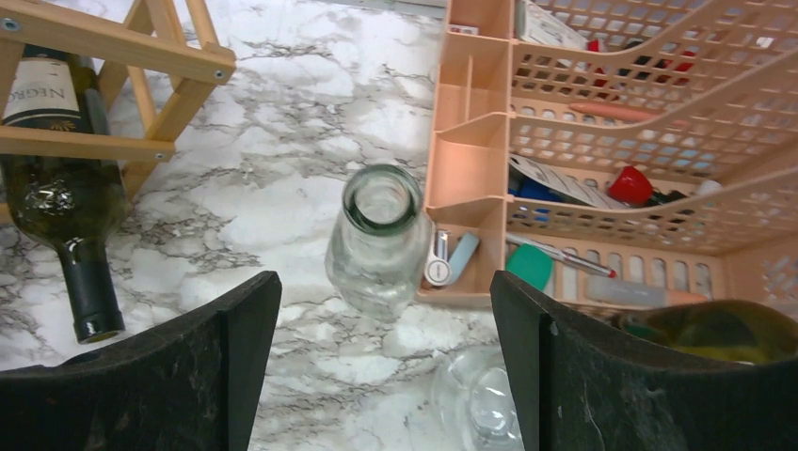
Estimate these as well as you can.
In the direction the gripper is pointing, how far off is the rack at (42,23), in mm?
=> 126 mm forward.
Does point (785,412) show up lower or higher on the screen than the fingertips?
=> Point (785,412) is lower in the image.
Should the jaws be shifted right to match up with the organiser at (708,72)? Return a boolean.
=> true
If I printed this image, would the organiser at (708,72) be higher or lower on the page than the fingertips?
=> The organiser at (708,72) is higher in the image.
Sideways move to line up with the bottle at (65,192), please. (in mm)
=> 245 mm left, approximately.
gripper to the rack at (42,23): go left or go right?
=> My answer: left.
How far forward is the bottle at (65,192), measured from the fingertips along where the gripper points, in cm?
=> Looks like 13.3 cm.
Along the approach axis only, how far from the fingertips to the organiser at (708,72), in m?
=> Approximately 0.284 m.
